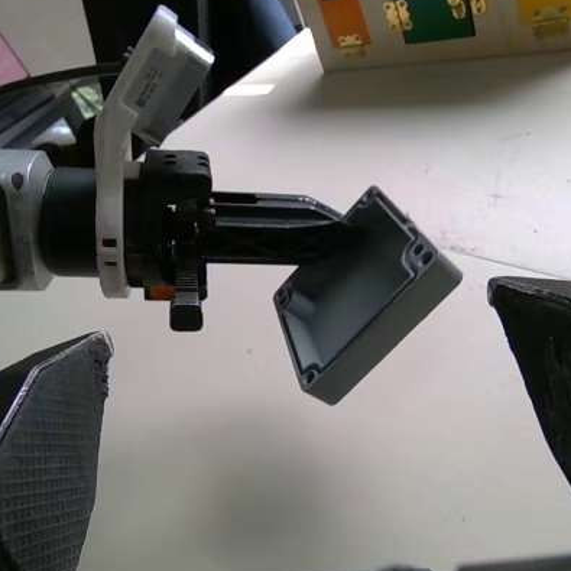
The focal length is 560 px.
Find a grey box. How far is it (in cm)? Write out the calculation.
Pixel: (349, 305)
Edge pixels: (292, 359), (418, 232)
Size in pixels = sqrt((418 - 292)**2 + (359 - 232)**2) = 179 px
Actual size ~ 6.7 cm
Distance = focal length * actual size / size in pixels = 560 * 6.7 / 179 = 21.0 cm
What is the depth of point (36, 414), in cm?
7.5
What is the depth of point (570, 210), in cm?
30.7
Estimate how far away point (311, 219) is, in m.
0.225
